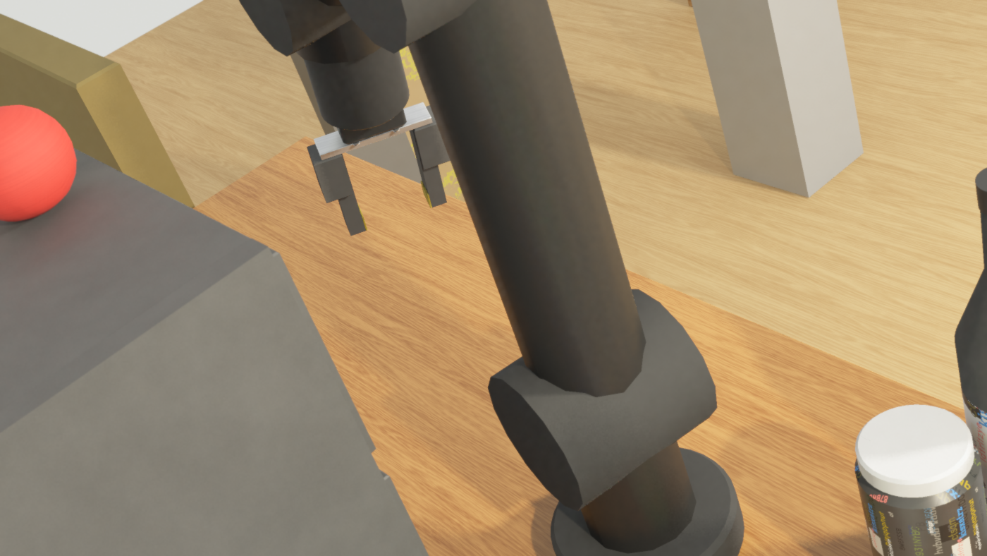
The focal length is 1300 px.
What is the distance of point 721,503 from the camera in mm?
959

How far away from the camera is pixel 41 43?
1809 mm

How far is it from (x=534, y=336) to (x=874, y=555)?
26.5cm

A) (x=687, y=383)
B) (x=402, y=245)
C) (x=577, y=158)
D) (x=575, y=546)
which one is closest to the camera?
(x=577, y=158)

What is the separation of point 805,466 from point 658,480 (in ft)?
0.52

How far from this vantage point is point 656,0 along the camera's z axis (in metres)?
3.77

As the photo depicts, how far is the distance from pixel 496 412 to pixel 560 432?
0.329 feet

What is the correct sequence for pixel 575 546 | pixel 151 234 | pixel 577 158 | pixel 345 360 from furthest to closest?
1. pixel 345 360
2. pixel 575 546
3. pixel 577 158
4. pixel 151 234

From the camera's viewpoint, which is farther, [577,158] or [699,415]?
[699,415]

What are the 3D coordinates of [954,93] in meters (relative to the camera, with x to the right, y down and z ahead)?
(1.028, -0.412, 2.894)

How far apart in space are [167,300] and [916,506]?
47.1 centimetres

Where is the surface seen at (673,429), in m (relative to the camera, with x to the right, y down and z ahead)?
(0.123, 0.104, 0.889)

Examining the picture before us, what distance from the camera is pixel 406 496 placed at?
112.7 centimetres

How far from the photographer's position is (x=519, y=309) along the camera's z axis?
0.83m

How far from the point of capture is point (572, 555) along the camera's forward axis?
3.161 feet

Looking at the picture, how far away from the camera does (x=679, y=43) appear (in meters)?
3.51

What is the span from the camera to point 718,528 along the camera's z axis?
941mm

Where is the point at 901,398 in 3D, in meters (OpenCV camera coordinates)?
(0.326, 0.096, 1.037)

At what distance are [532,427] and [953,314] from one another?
1648 mm

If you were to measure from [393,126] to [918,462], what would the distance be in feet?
1.58

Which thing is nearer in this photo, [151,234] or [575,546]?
[151,234]

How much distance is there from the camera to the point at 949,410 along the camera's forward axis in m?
1.01

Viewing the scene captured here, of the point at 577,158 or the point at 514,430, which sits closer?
the point at 577,158
